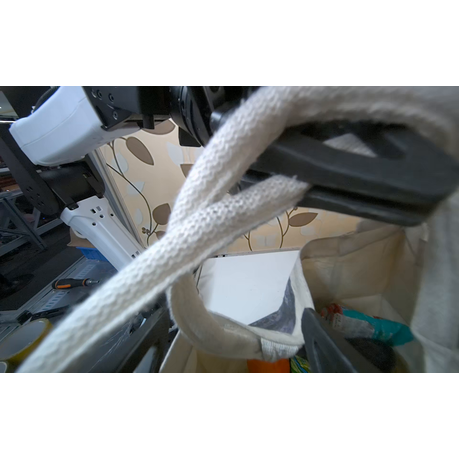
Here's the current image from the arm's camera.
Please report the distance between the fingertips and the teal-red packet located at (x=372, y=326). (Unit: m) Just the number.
0.261
